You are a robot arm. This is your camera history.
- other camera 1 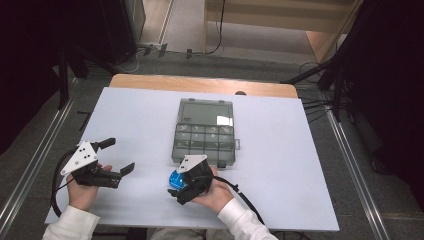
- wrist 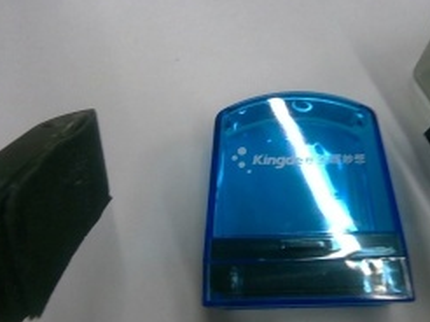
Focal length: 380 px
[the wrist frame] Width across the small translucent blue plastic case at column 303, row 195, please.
0.048 meters.
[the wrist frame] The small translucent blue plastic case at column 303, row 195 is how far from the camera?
0.098 meters.
